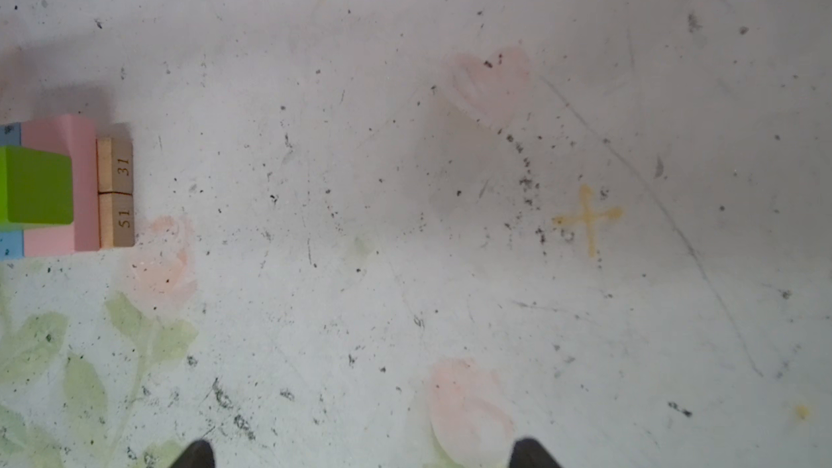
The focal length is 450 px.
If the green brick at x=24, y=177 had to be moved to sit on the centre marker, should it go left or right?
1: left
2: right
2

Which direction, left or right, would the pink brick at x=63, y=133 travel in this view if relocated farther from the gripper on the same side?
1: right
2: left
2

